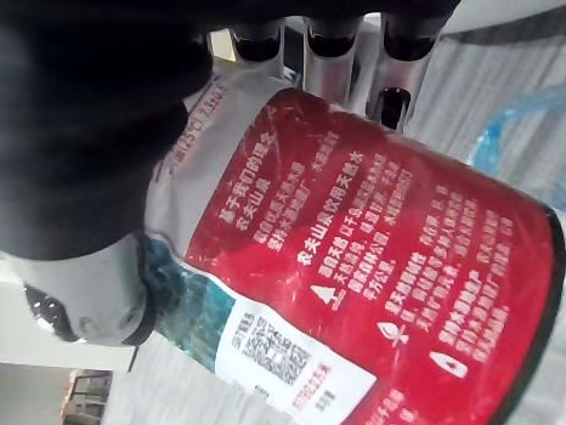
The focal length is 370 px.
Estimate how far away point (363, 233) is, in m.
0.079
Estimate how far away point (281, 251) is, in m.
0.078
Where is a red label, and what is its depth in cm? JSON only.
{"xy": [397, 255], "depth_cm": 7.7}
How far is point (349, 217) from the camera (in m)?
0.079
